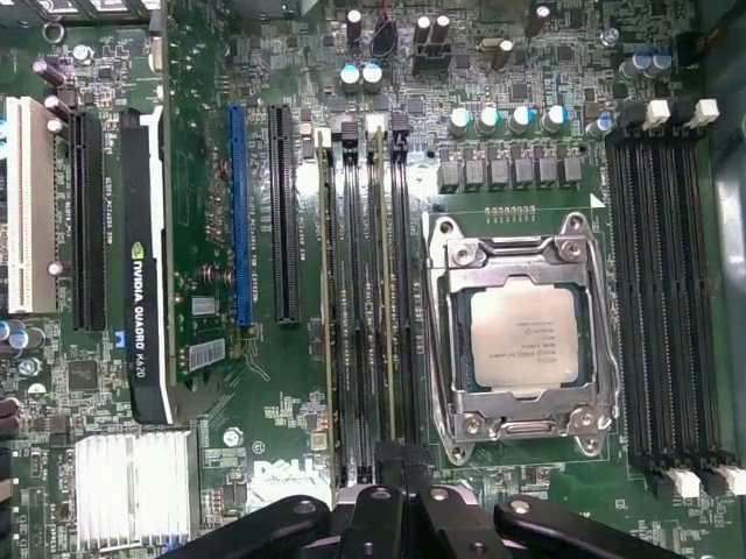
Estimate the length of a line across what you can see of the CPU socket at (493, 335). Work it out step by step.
Physical span ≈ 7.6 cm
Endpoints: (427, 339), (609, 329)
Apparent span = √((609 - 427)² + (339 - 329)²) = 182 px
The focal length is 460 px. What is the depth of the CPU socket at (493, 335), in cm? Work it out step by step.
Distance = focal length × physical span / apparent span = 460 × 7.6 / 182 = 19.2 cm
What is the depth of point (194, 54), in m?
0.145
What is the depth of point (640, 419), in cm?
19.0
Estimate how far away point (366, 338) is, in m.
0.192
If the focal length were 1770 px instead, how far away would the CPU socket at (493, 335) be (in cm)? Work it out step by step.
Distance = focal length × physical span / apparent span = 1770 × 7.6 / 182 = 73.9 cm
